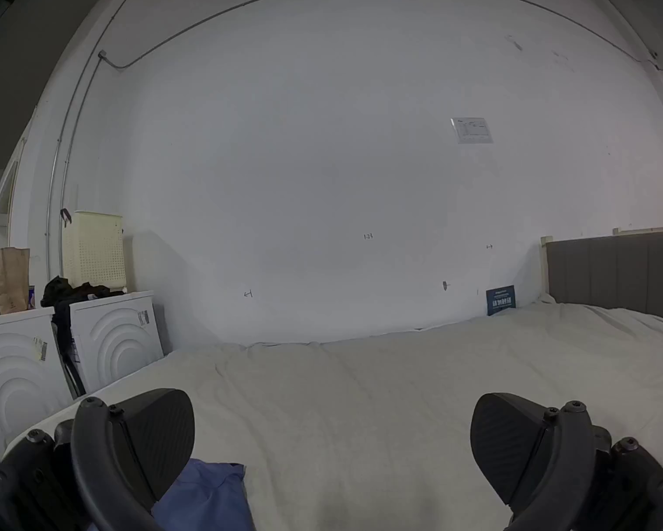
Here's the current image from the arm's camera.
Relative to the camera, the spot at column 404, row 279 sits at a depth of 113.9 cm.
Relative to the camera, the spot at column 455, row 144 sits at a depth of 110.1 cm.
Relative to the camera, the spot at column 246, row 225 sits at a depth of 123.8 cm.
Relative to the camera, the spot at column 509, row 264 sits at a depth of 107.1 cm.
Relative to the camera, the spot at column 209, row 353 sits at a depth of 102.7 cm.
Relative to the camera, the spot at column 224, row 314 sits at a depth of 125.5 cm.
